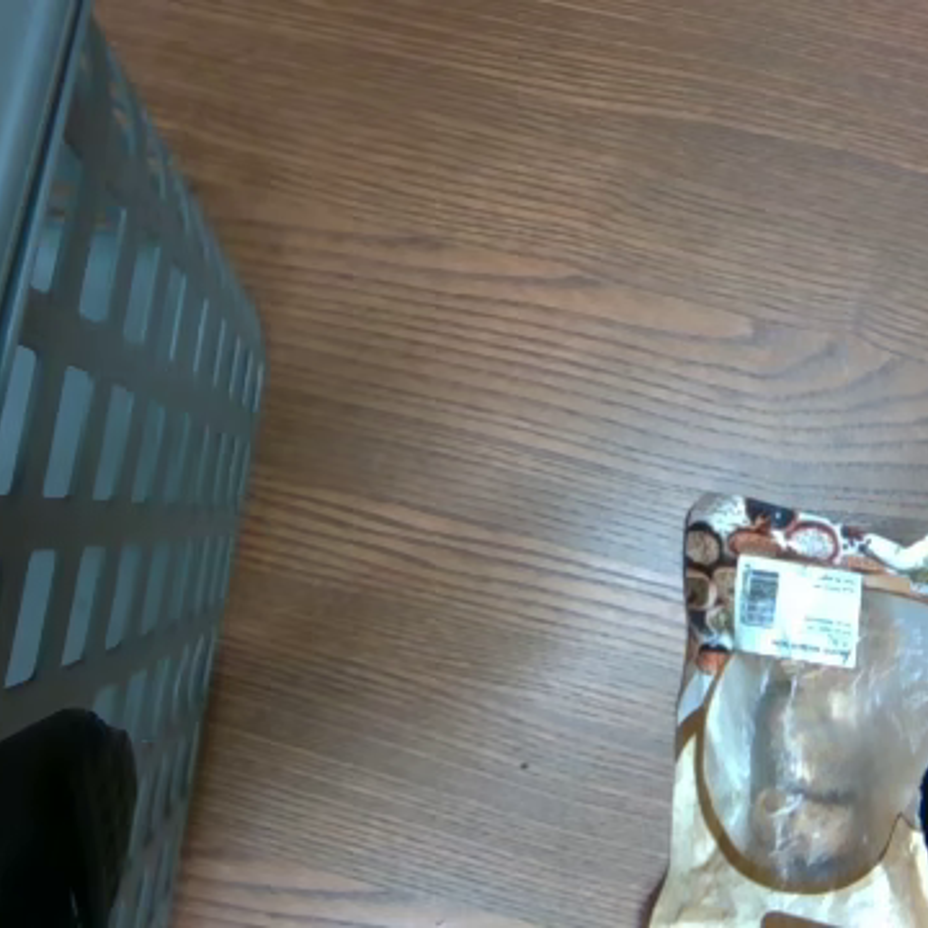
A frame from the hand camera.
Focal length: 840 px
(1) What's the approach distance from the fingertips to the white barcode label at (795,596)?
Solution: 21.1 cm or so.
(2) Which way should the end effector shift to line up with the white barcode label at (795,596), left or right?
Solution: Pretty sure it's right.
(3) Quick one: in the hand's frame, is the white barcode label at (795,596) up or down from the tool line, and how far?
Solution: Shift 12.4 cm down.
